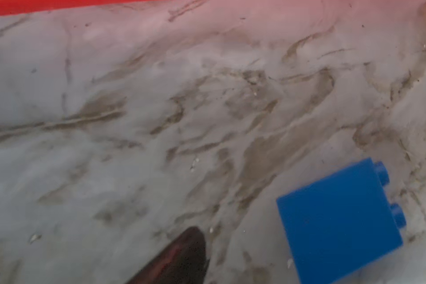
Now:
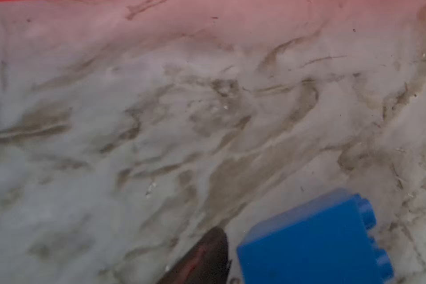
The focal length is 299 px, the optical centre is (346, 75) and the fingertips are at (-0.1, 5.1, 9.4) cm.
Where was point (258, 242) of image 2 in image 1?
[293, 194]
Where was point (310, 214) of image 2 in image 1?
[334, 173]
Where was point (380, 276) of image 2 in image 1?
[395, 223]
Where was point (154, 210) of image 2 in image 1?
[198, 181]
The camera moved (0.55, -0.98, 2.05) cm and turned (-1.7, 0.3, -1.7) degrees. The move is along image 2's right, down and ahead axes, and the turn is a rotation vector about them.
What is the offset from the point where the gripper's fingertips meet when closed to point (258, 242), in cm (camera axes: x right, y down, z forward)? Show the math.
Match in image 1: (293, 194)
Lens distortion: small
Without the rotation = (293, 194) rotated by (1.7, -0.3, 1.7) degrees = (289, 182)
Parallax in y = 182 - 242 = -60 px
Pixels from centre = 182 - 75 = 107 px
Depth = (focal length * move down - pixels from centre * move ahead) / parallax = (299 * (-0.98) - 107 * 2.05) / (-60) = (-293.02 - 219.35) / (-60) = -512.37 / (-60) = 8.5 cm
Right of the camera ≈ -2.5 cm
Down from the camera ≈ 4.4 cm
Offset = (right, down, depth) - fingertips = (-2.5, 4.4, 8.5) - (-0.1, 5.1, 9.4) = (-2.4, -0.7, -0.9) cm
Between the fingers? maybe
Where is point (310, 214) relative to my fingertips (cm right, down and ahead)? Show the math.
Match in image 1: (334, 173)
Lens distortion: small
Without the rotation = (334, 173) rotated by (1.7, -0.3, 1.7) degrees = (330, 163)
Parallax in y = 163 - 214 = -51 px
Pixels from centre = 163 - 75 = 88 px
Depth = (focal length * move down - pixels from centre * move ahead) / parallax = (299 * (-0.98) - 88 * 2.05) / (-51) = (-293.02 - 180.4) / (-51) = -473.42 / (-51) = 9.3 cm
Right of the camera ≈ -1.1 cm
Down from the camera ≈ 4.0 cm
Offset = (right, down, depth) - fingertips = (-1.1, 4.0, 9.3) - (-0.1, 5.1, 9.4) = (-1.0, -1.1, -0.1) cm
Between the fingers? maybe
